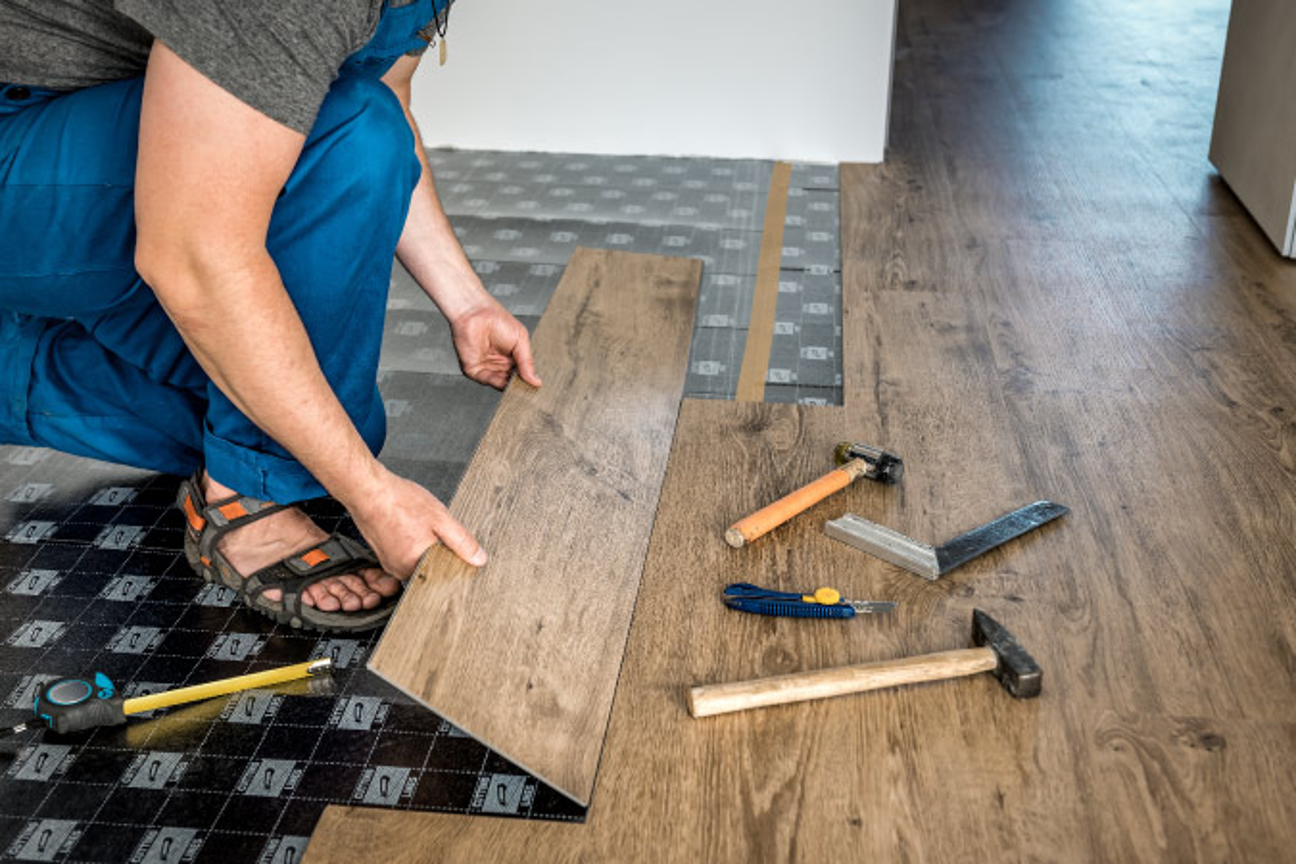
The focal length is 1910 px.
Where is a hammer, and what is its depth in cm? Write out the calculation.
Location: (886, 674)
Edges: (690, 701), (1028, 655)
Span in the image = sqrt((1028 - 690)^2 + (701 - 655)^2) = 341 px
Actual span: about 31.1 cm
Distance = focal length * actual span / span in the image = 1910 * 31.1 / 341 = 174.2 cm
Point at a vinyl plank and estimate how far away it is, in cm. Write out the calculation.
Location: (553, 527)
Edges: (488, 742), (642, 258)
Span in the image = sqrt((642 - 488)^2 + (742 - 258)^2) = 508 px
Actual span: about 52.0 cm
Distance = focal length * actual span / span in the image = 1910 * 52.0 / 508 = 195.5 cm
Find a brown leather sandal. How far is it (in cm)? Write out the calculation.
Location: (277, 573)
Edges: (177, 505), (384, 623)
Span in the image = sqrt((384 - 177)^2 + (623 - 505)^2) = 238 px
Actual span: about 25.7 cm
Distance = focal length * actual span / span in the image = 1910 * 25.7 / 238 = 206.2 cm
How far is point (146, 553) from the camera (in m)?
2.15
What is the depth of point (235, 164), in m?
1.66
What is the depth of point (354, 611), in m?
2.01
